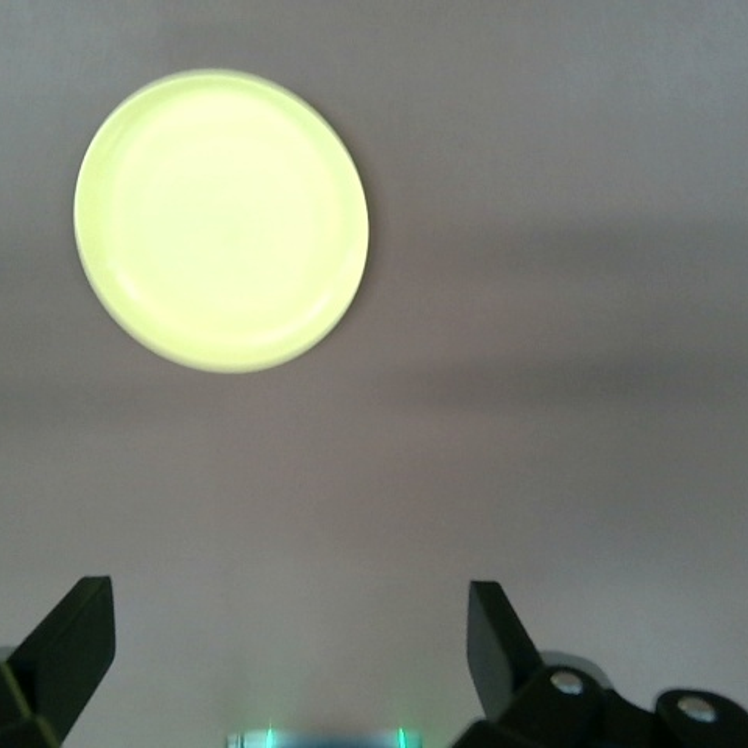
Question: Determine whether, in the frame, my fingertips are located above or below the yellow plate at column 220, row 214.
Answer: below

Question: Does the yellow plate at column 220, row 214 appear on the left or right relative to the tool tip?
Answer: left

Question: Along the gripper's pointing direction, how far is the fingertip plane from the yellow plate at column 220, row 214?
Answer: 24.3 centimetres

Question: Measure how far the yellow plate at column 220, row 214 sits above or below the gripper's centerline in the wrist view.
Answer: up: 13.7 centimetres

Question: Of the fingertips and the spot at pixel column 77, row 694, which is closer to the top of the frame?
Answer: the fingertips

